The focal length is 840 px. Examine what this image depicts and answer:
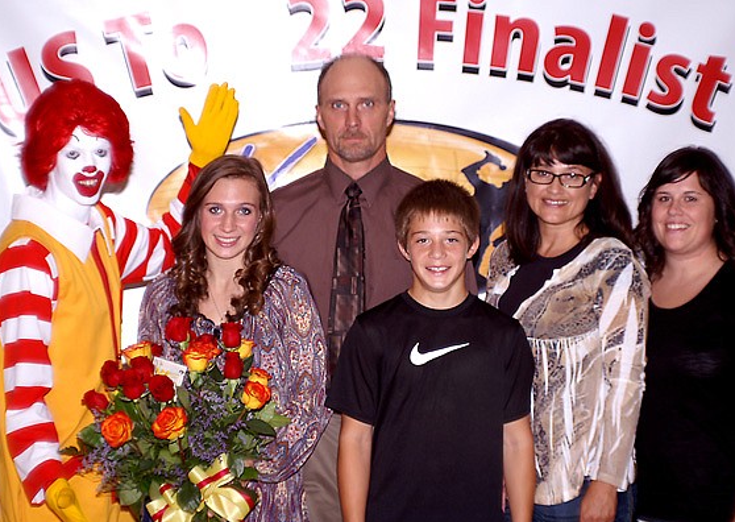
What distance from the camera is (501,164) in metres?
3.57

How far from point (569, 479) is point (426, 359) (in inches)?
22.7

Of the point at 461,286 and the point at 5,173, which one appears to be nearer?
the point at 461,286

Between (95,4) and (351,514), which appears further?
(95,4)

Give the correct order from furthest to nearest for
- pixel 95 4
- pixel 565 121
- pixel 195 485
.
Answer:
1. pixel 95 4
2. pixel 565 121
3. pixel 195 485

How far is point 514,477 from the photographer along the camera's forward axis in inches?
87.0

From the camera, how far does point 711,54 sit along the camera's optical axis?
11.5ft

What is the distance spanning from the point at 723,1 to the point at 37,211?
111 inches

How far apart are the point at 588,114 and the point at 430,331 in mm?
1766

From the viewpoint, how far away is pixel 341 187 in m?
2.96

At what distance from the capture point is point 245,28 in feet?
11.5

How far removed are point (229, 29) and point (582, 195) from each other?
1.77 metres

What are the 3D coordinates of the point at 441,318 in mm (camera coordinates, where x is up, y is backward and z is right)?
(-151, -2215, 196)

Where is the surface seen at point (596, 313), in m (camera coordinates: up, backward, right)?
(-0.15, -2.34, 0.64)

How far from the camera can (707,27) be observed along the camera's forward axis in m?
3.51

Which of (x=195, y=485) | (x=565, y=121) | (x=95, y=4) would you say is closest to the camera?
(x=195, y=485)

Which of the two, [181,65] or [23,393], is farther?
[181,65]

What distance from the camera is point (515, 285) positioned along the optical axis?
2.54 meters

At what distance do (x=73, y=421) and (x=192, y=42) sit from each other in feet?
5.68

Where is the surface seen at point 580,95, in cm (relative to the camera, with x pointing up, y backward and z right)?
(70, -355, 90)

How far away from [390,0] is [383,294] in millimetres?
1365

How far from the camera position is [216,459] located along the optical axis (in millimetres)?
2041

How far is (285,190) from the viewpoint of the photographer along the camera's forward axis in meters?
3.09
